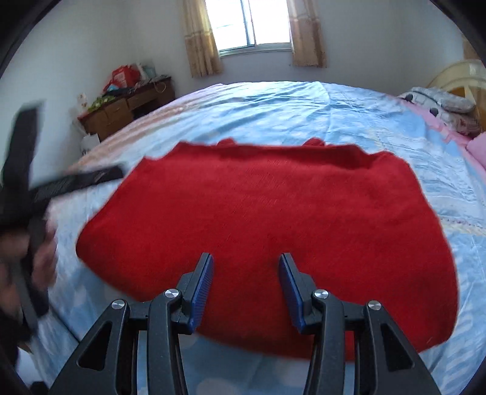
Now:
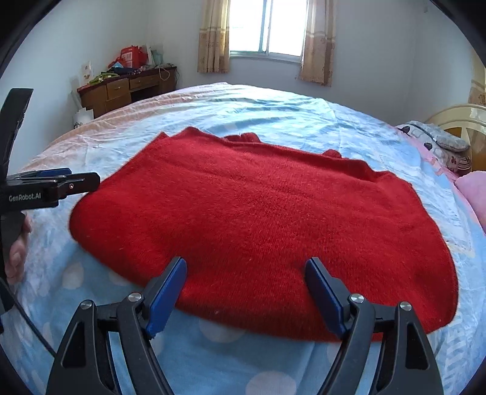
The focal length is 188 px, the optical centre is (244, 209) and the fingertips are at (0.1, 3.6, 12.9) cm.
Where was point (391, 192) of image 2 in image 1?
[385, 176]
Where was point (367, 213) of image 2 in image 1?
[353, 208]
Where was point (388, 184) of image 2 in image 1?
[382, 167]
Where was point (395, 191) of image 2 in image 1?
[390, 174]
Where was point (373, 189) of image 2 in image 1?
[362, 177]
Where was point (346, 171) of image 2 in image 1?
[331, 160]
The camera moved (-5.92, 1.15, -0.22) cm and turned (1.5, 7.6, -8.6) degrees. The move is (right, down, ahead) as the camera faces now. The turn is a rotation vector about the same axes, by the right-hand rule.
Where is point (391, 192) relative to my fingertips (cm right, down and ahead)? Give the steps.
In image 1: (385, 176)
Lens distortion: too large to triangulate
Depth ≈ 18.2 cm
Right of the camera ≈ 18.5 cm
Down from the camera ≈ -2.2 cm
Offset = (right, down, depth) − fingertips = (18.5, -2.2, 18.2) − (0.1, 3.6, 12.9) = (18.4, -5.8, 5.3) cm
If I closed now, would that point be between the fingertips? no
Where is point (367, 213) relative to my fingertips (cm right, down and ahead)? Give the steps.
In image 1: (353, 208)
Lens distortion: too large to triangulate
Depth ≈ 15.3 cm
Right of the camera ≈ 11.9 cm
Down from the camera ≈ 0.3 cm
Offset = (right, down, depth) − fingertips = (11.9, 0.3, 15.3) − (0.1, 3.6, 12.9) = (11.8, -3.3, 2.4) cm
If I closed now, would that point be between the fingertips? no
